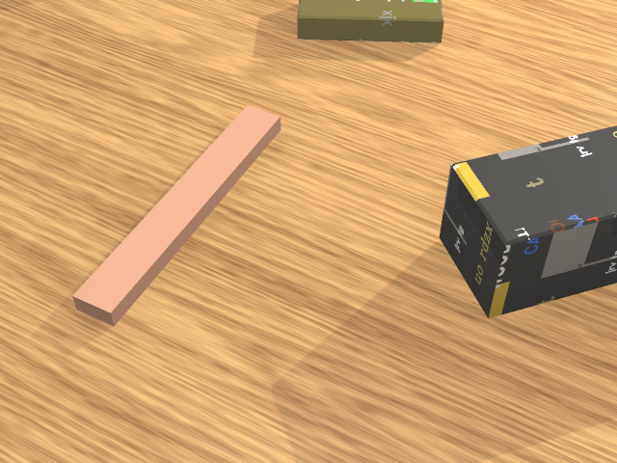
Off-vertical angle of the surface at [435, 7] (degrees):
89 degrees
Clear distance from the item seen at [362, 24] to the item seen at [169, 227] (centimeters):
5 centimeters
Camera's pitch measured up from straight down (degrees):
44 degrees
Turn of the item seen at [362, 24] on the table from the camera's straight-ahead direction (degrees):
87 degrees
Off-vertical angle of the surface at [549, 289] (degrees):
0 degrees
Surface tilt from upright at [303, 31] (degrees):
0 degrees
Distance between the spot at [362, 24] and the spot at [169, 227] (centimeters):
13 centimeters
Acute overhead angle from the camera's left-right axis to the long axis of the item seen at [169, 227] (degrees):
62 degrees
